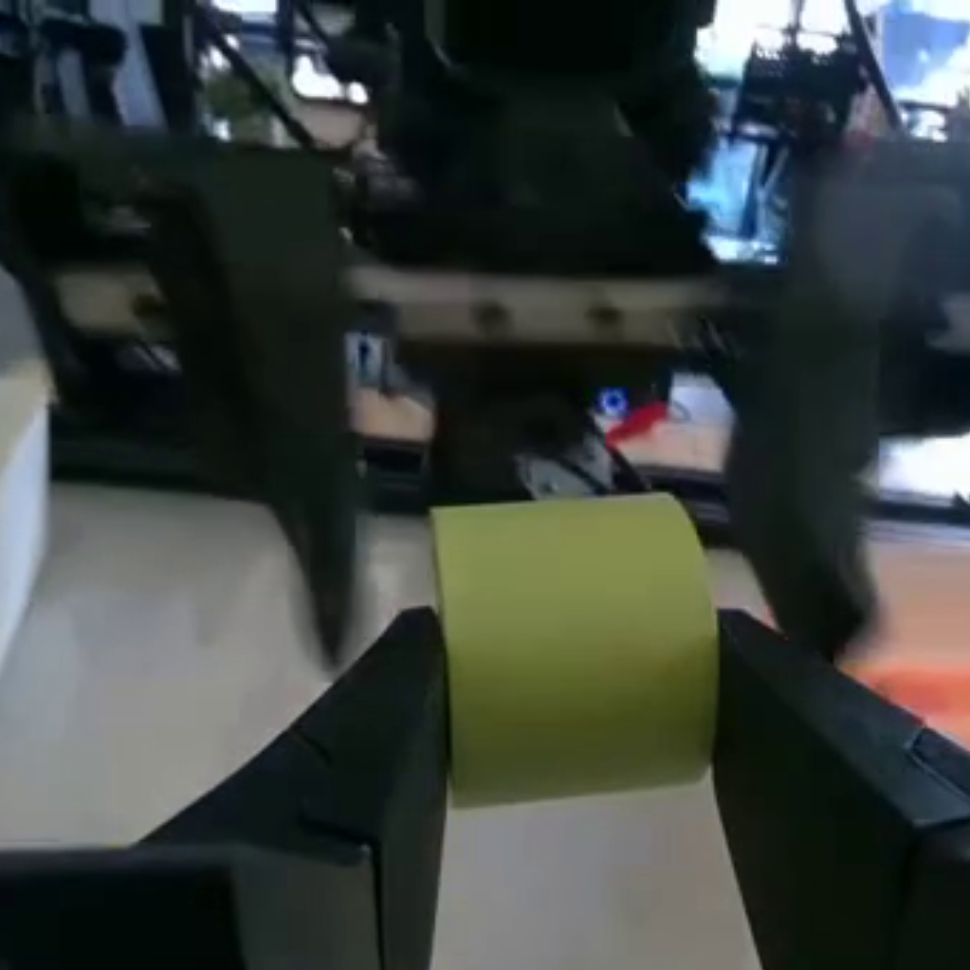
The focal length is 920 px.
Input: please estimate depth for the yellow block at [576, 593]
(Unit: centimeters) Number only.
Output: 9.6
Input: How wide is the yellow block at [576, 593], so I know how far to open the claw? (Unit: centimeters) Number only.
Output: 2.8
